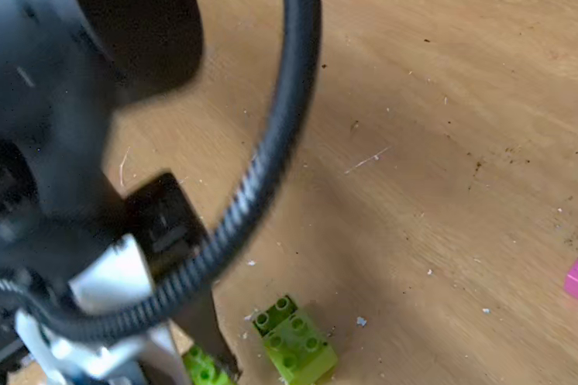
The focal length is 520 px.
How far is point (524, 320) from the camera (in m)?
0.326
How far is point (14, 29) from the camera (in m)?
0.139
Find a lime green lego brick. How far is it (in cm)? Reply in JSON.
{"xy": [301, 352], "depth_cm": 31.4}
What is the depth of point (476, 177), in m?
0.398
